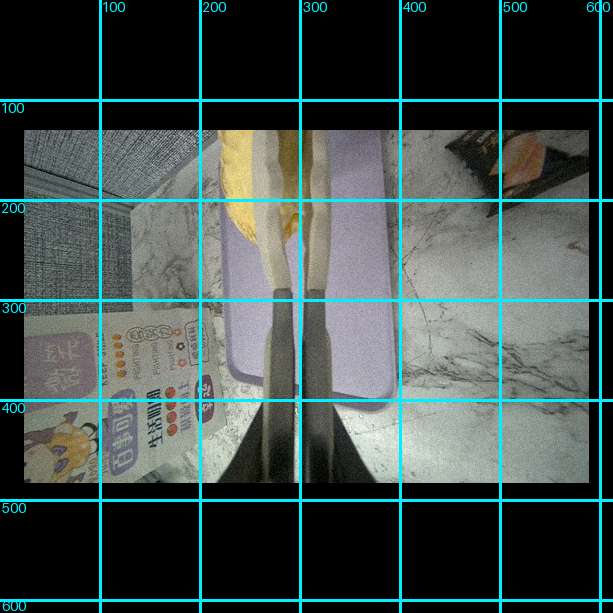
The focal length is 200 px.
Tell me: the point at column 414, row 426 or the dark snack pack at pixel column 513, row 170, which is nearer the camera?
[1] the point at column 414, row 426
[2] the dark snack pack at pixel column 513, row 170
[2]

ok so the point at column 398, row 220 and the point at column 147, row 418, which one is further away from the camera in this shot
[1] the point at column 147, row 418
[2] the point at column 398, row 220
[1]

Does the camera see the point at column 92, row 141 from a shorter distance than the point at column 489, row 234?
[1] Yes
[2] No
[2]

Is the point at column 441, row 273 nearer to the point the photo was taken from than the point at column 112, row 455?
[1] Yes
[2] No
[1]

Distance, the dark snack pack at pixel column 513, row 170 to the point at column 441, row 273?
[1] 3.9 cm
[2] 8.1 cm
[2]

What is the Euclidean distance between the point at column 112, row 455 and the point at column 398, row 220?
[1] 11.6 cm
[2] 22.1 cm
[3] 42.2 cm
[3]

